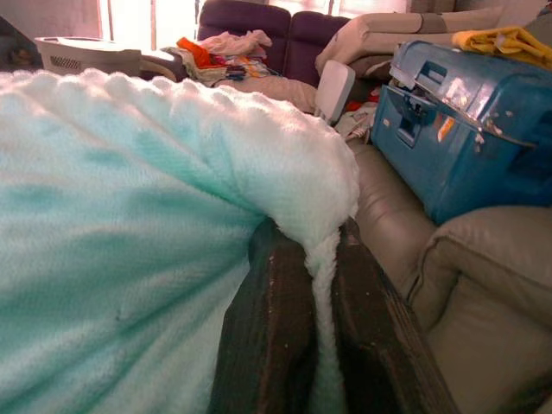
Q: What's the camera depth reading for the surface at column 28, row 121 in metres? Tell me briefly.
A: I'd estimate 0.109 meters.
Q: Checking: how far is the surface at column 298, row 191 from the surface at column 492, row 40 in metres? Tell me briefly.
A: I get 0.840 meters.
Q: From the camera's point of view, which is nearer: the surface at column 206, row 156 or the surface at column 289, row 262? Tell me briefly.
A: The surface at column 289, row 262 is the nearer one.
Q: Based on this photo, what's the distance between the surface at column 270, row 232 and the surface at column 459, row 336 in metres? Tell me briefly.
A: I get 0.517 meters.
Q: Which is the more faraway one, the surface at column 492, row 40 or the surface at column 298, row 191? Tell me briefly.
A: The surface at column 492, row 40.
Q: Tell which is farther away: the surface at column 459, row 336 or the surface at column 270, row 232. Tell me briefly.
A: My answer is the surface at column 459, row 336.
